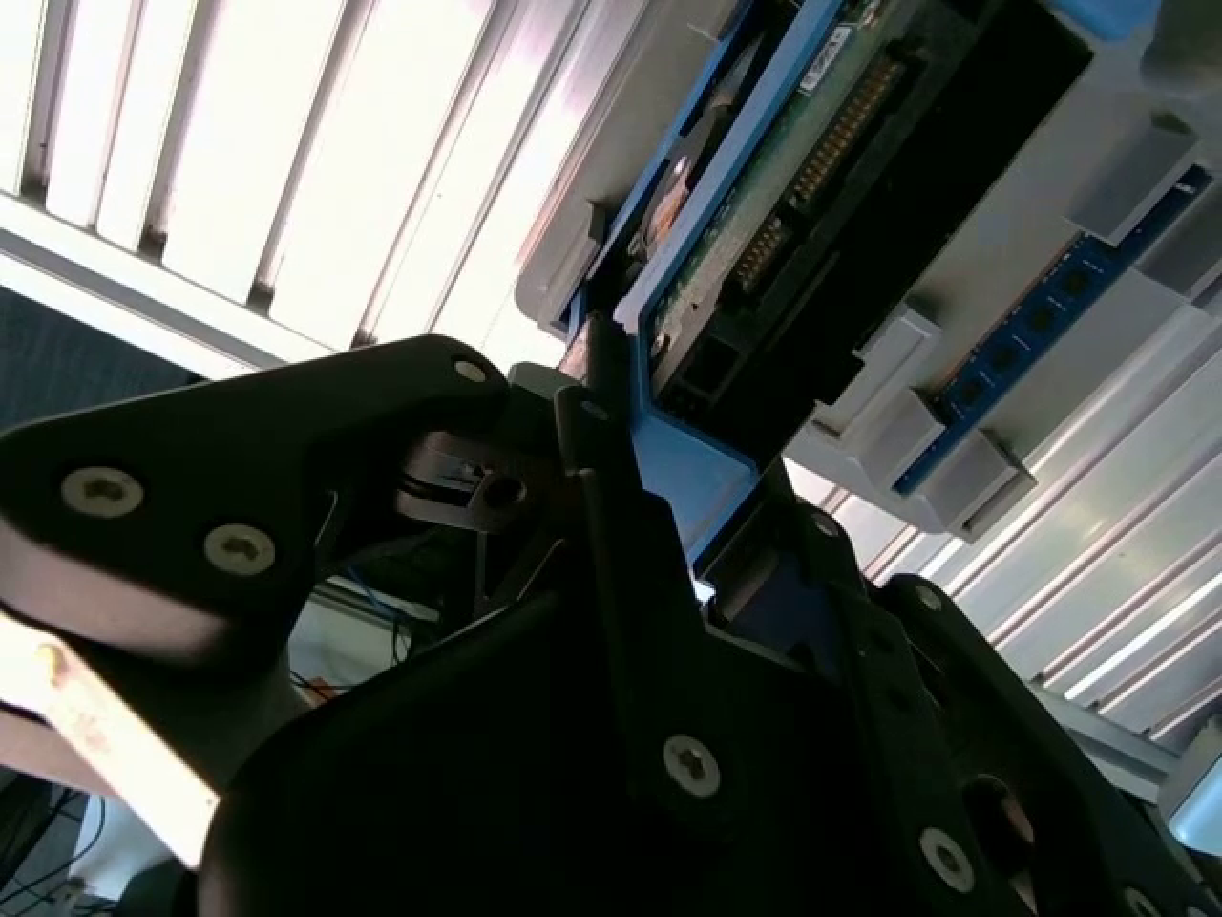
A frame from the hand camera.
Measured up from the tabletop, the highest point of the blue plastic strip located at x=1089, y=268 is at 0.03 m.
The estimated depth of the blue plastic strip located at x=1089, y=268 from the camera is 0.24 m.
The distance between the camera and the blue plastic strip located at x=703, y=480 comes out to 0.13 m.
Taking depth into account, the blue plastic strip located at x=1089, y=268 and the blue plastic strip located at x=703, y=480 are 0.19 m apart.
